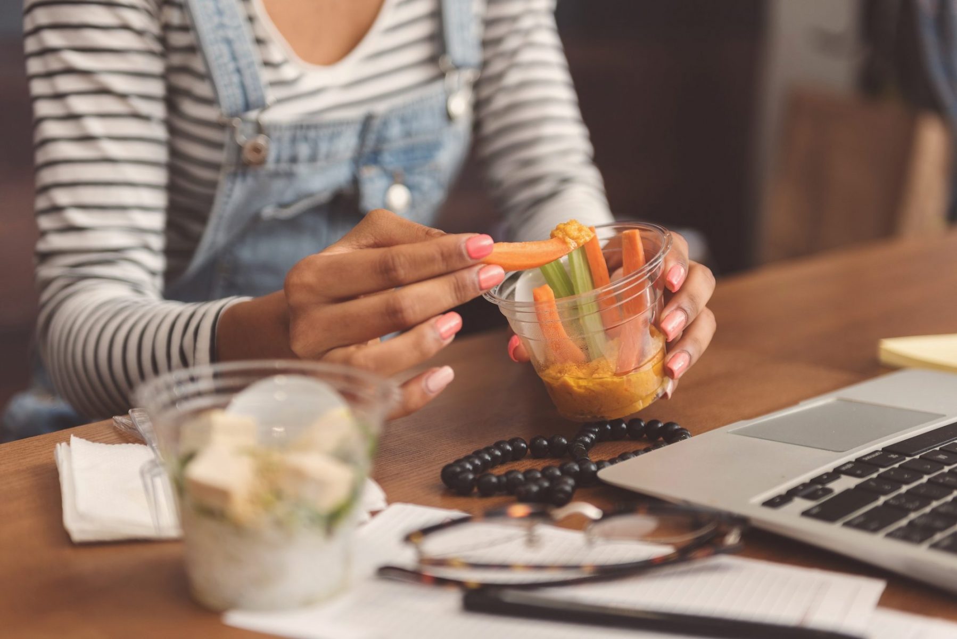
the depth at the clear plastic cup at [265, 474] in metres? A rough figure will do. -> 0.51 meters.
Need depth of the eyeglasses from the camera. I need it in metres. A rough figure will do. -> 0.57 meters.
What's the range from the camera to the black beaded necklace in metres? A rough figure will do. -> 0.68 meters.
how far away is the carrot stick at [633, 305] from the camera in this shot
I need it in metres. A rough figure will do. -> 0.69 meters.
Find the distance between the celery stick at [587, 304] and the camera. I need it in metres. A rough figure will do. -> 0.68 meters.
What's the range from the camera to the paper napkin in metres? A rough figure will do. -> 0.61 meters.
